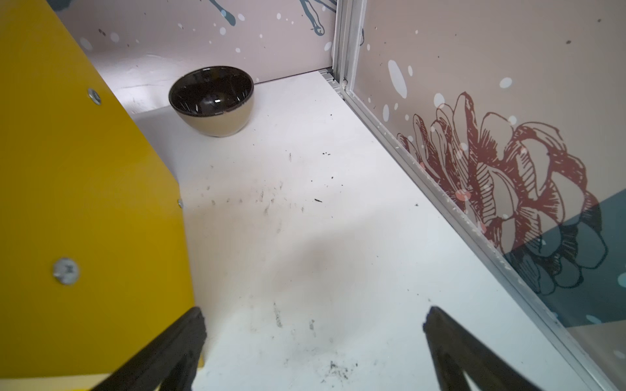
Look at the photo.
i need the depth for the dark bowl at (211, 102)
(A) 57.7 centimetres
(B) 34.4 centimetres
(C) 96.8 centimetres
(D) 20.5 centimetres
(B)
Is the camera closer to pixel (231, 197) than to pixel (58, 293)?
(A) No
(B) Yes
(A)
Which one is less deep in the scene, pixel (124, 21) or pixel (469, 49)?
(A) pixel (469, 49)
(B) pixel (124, 21)
(A)
Is it the case that pixel (419, 373) is closer to the camera than pixel (144, 274)?
(A) No
(B) Yes
(A)
Camera-to-pixel (481, 51) range?
(A) 34.5 centimetres
(B) 17.2 centimetres
(C) 24.4 centimetres
(D) 12.2 centimetres
(C)
